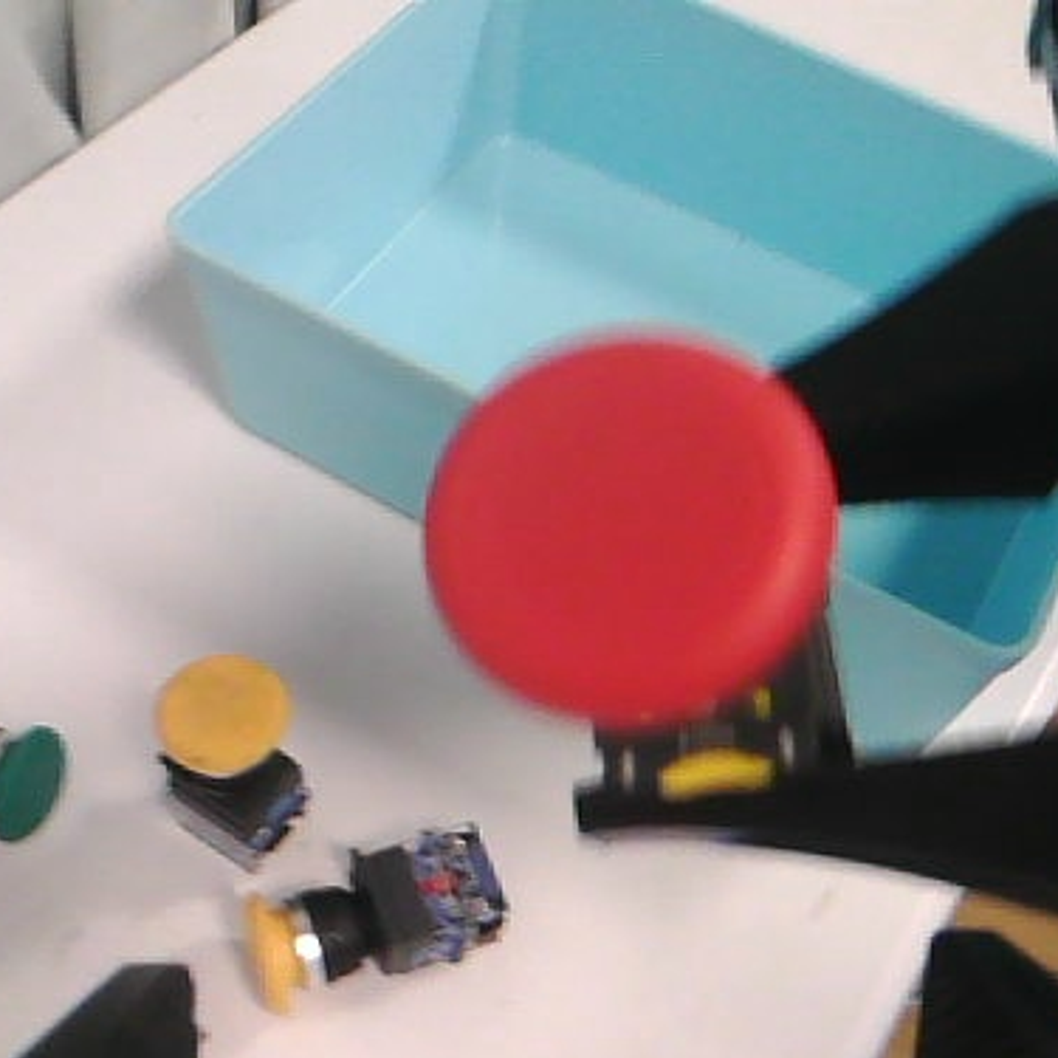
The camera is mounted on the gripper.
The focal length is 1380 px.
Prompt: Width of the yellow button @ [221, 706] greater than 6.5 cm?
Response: no

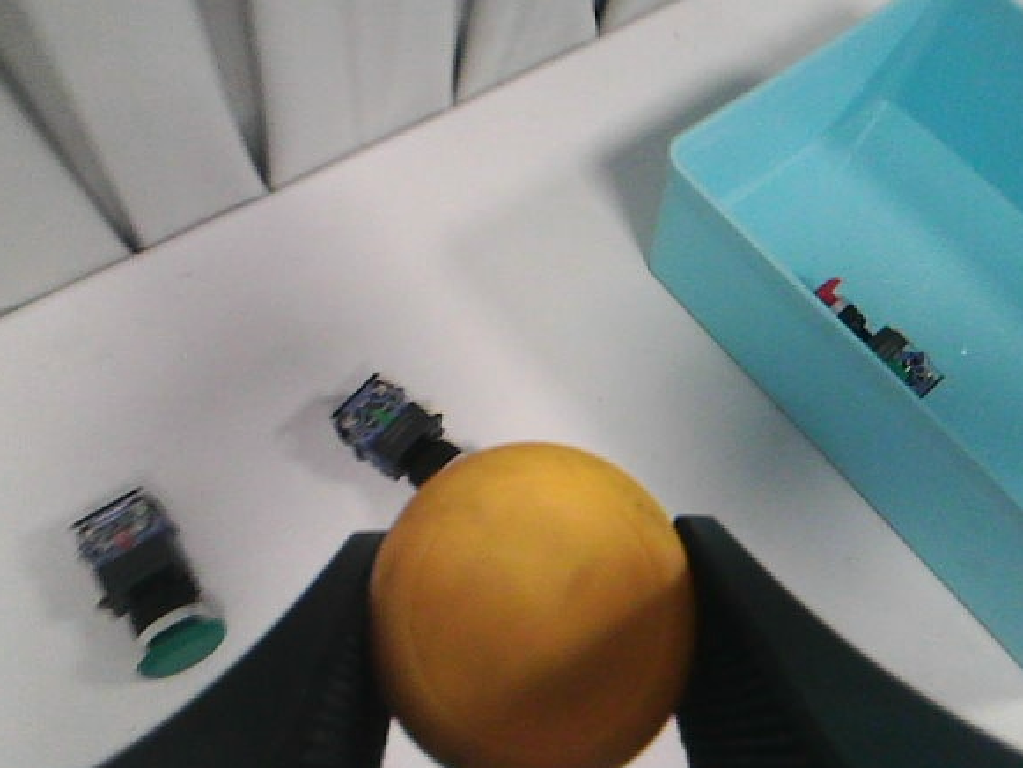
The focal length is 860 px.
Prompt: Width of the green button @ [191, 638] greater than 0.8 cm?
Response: yes

